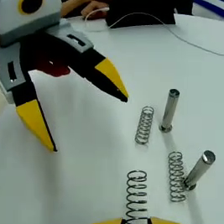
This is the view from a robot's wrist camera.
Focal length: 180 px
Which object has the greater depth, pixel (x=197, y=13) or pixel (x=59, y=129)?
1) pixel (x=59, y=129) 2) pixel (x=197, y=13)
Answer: 2
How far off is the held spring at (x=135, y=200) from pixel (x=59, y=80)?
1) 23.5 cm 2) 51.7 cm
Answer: 1
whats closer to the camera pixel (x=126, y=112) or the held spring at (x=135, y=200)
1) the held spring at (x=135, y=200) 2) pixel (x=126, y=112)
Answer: 1
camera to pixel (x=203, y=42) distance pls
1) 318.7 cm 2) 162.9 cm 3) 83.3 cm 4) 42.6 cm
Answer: 4
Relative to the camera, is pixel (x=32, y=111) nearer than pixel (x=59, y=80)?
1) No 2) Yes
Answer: 2
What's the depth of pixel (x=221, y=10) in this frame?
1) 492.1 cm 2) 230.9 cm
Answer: 2
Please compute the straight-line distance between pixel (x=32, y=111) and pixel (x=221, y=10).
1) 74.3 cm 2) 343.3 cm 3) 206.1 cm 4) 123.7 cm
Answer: 2
